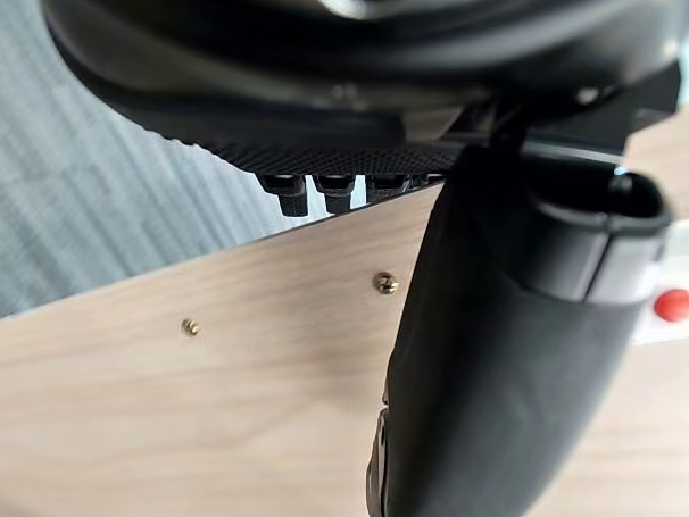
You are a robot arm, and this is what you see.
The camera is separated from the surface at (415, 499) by 0.058 m.
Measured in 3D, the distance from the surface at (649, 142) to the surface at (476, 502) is 0.106 m.
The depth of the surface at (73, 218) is 0.792 m.
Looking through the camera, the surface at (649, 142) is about 0.094 m away.
